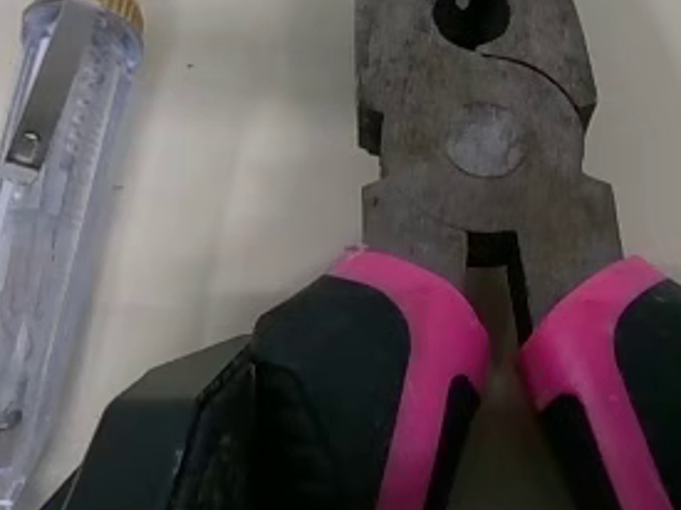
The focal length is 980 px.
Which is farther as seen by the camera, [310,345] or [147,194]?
[147,194]

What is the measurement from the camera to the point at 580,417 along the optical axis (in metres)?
0.084

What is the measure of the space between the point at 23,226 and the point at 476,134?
1.94 inches

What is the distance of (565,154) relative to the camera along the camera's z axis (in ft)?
0.333

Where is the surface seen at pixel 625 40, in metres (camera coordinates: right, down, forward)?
(0.037, -0.027, 0.123)

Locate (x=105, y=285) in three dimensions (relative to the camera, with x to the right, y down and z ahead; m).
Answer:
(-0.026, 0.004, 0.113)

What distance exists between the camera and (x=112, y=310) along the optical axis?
112 mm

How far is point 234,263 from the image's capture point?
0.113 meters

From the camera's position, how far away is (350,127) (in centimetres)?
11.9

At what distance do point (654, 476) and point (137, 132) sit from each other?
0.241ft

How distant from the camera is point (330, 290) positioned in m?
0.092

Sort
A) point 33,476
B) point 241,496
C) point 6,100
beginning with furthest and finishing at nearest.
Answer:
1. point 6,100
2. point 33,476
3. point 241,496

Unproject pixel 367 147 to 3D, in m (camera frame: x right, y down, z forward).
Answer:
(0.003, -0.012, 0.112)

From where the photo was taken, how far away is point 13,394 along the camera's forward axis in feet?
0.327

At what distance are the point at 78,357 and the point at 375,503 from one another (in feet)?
0.145

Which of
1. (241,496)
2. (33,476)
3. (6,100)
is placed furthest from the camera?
(6,100)

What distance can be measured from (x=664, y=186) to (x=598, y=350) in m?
0.037

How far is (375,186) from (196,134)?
30 mm

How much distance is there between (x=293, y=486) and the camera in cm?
8.2

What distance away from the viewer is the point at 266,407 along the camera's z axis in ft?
0.282

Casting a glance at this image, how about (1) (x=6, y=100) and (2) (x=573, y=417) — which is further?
(1) (x=6, y=100)

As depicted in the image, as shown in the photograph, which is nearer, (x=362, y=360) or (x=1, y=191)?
(x=362, y=360)

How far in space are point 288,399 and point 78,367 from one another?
1.32 inches
